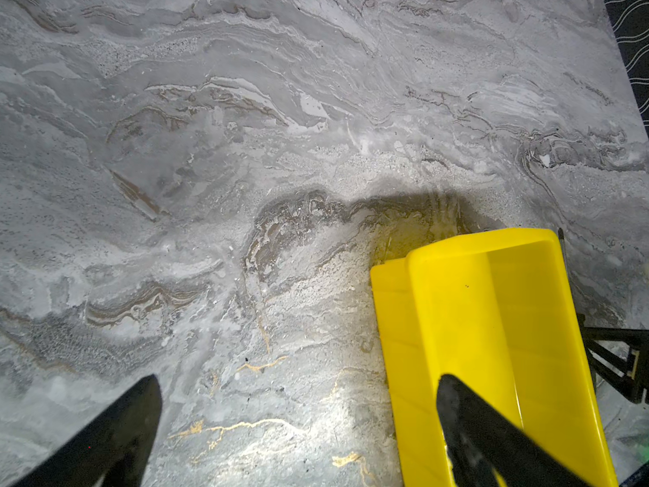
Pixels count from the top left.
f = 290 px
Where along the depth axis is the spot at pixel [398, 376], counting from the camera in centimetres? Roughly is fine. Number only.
26
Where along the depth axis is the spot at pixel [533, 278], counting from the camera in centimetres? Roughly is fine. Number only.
31
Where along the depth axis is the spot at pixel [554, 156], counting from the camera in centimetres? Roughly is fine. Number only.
44
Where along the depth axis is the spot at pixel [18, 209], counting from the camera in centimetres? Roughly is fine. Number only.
19
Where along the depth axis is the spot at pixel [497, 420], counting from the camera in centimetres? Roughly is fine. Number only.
8
